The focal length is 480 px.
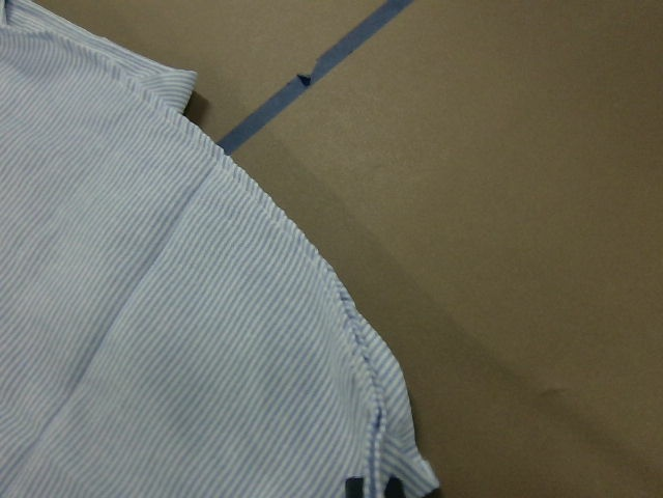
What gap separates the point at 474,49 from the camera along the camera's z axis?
0.21 m

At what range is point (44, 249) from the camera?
201 mm

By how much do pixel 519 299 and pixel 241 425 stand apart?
0.11m

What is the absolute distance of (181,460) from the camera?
0.554 ft

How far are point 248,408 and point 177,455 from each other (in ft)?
0.10

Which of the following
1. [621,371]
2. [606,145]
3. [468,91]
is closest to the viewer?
[621,371]

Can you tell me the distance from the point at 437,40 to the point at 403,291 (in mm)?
116

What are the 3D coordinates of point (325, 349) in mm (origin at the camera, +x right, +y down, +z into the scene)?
(-3, 37, 174)

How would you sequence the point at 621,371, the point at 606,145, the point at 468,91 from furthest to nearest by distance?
the point at 468,91
the point at 606,145
the point at 621,371

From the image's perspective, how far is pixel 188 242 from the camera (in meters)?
0.19

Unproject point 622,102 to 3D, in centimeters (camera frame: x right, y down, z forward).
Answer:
(11.2, -5.6, 18.5)

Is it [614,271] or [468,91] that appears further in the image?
[468,91]

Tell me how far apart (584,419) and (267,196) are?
0.14m

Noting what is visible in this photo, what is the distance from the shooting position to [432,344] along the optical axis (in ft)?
0.56

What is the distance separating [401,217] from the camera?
0.621ft

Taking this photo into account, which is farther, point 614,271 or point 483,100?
point 483,100

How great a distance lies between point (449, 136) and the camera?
0.646 ft

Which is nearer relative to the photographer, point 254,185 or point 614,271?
point 614,271

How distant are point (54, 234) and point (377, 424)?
15.4cm

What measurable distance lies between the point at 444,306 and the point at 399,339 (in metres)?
0.02

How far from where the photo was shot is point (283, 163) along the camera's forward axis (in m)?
0.21

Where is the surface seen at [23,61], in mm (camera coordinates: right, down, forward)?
(-150, -90, 230)

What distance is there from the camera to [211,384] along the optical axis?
0.17 meters
